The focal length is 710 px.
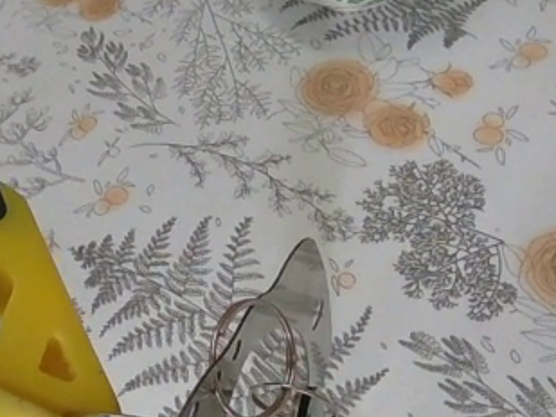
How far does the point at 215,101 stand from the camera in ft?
1.266

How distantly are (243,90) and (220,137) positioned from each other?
3.5 cm

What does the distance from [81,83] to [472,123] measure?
219mm

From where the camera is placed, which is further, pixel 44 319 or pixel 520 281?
pixel 520 281

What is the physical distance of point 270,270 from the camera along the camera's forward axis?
32.0 centimetres

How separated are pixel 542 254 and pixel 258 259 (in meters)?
0.119

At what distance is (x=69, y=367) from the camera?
3.74 inches

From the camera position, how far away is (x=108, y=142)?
0.378 metres

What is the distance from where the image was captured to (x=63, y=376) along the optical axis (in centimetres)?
9.5

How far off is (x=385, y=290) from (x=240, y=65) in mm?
162

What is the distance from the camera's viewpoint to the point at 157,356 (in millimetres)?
301

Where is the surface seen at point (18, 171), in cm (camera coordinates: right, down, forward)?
(-14.3, -2.0, 37.4)

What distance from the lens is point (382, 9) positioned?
0.411 m

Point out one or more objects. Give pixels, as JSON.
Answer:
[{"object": "keyring", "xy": [258, 351]}]

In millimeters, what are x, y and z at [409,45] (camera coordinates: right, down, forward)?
(69, -88, 391)

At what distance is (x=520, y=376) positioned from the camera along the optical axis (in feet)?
0.923

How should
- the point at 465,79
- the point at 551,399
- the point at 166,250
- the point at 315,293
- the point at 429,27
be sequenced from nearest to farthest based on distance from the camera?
the point at 551,399 → the point at 315,293 → the point at 166,250 → the point at 465,79 → the point at 429,27

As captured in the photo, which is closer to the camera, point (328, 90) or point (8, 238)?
point (8, 238)
